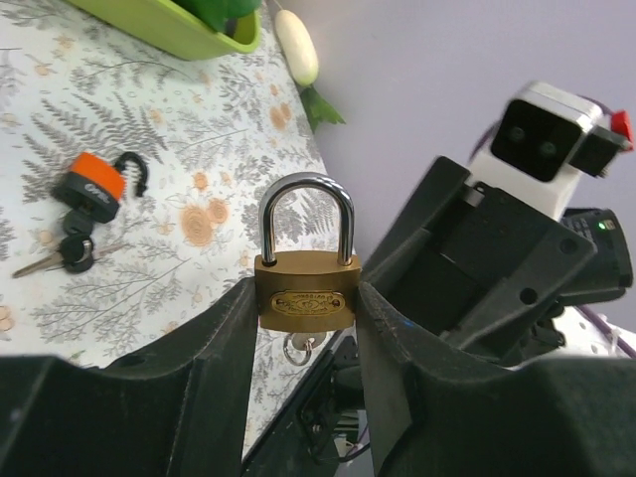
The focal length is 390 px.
Should a gripper that must stay clear of the key seen at <74, 248> avoid moving left from the shackle, as seen by the camera?
[A] no
[B] yes
Answer:
[B] yes
Sweeping the shackle away from the key seen at <74, 248> means moving it which way in the image, left or right?
[A] right
[B] left
Answer:
[A] right
Would an on-camera flash light the key seen at <74, 248> more strongly than the brass padlock?
[A] yes
[B] no
Answer:
[B] no
